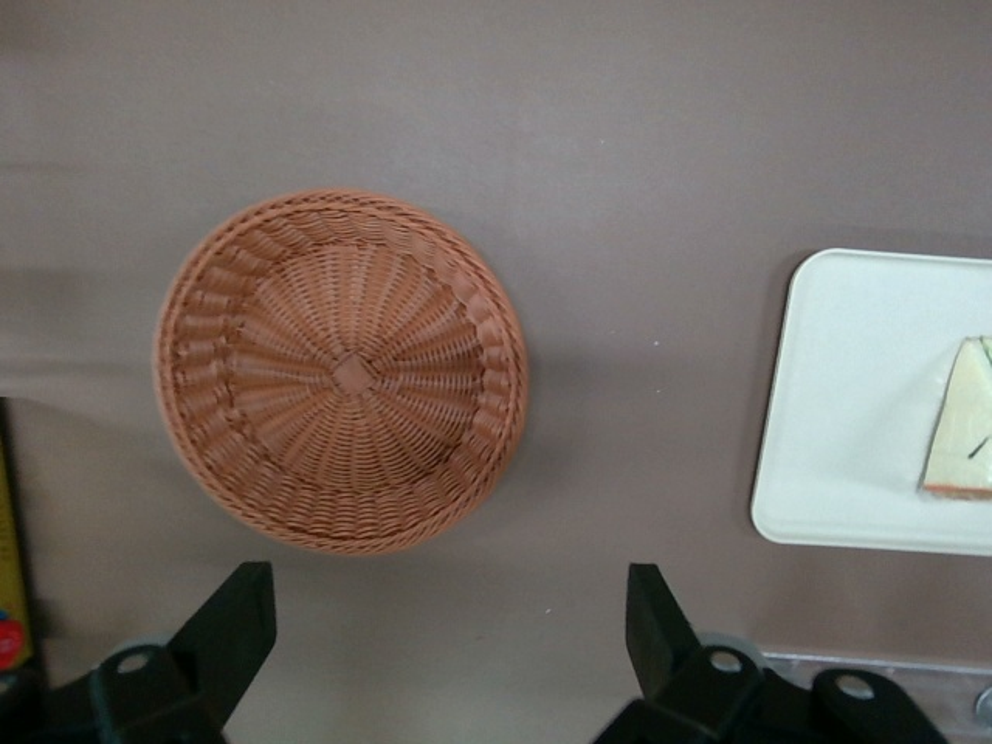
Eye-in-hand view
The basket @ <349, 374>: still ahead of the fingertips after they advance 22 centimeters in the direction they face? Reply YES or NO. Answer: YES
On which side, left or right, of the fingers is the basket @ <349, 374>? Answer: left
